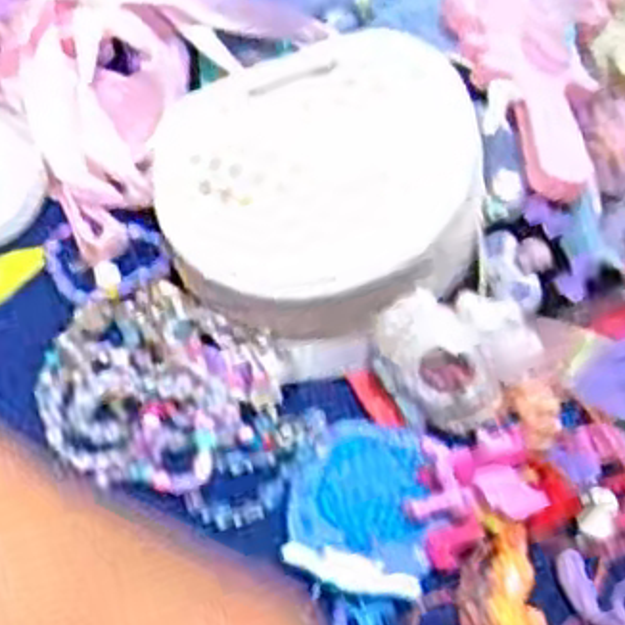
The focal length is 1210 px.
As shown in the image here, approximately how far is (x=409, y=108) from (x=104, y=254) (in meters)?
0.16

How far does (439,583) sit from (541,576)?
0.143ft

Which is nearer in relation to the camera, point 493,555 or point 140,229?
point 493,555

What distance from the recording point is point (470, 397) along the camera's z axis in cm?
55.9

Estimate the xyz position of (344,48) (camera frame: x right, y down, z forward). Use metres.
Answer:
(0.015, -0.126, 0.587)

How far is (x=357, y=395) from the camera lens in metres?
0.58

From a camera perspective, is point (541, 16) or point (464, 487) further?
point (541, 16)

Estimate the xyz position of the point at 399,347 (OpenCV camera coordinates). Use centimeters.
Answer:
(4.0, 1.6, 56.0)

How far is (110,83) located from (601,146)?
0.25 meters

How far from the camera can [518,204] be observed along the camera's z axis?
59.3cm

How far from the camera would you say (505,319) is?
55.2 centimetres

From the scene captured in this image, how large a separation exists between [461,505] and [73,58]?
0.30 meters

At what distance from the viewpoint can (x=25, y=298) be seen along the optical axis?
0.61 m

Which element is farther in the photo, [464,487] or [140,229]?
[140,229]

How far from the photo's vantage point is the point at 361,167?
55.8 cm

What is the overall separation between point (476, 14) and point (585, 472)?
242mm

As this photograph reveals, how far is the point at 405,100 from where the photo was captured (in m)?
0.57

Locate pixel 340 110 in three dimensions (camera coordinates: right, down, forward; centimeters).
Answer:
(1.3, -9.4, 57.2)

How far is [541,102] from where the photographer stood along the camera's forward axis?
1.976ft

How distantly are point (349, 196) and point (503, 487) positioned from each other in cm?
14.6

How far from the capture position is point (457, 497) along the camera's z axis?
53.3 centimetres
